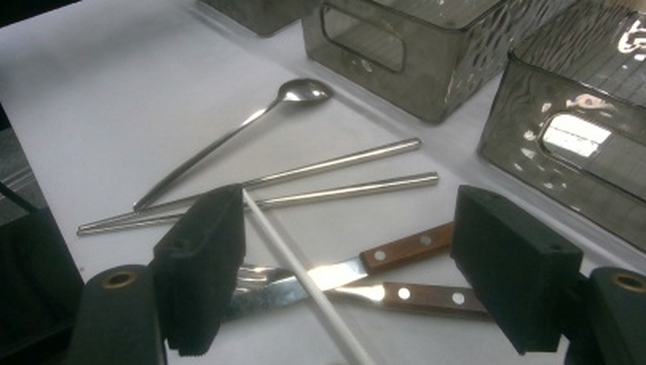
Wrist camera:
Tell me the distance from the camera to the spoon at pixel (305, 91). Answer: 0.288 m
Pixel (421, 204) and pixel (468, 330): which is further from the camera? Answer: pixel (421, 204)
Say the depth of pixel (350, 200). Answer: 0.229 m
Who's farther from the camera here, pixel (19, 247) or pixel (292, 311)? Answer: pixel (19, 247)
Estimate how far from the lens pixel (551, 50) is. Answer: 0.226 m
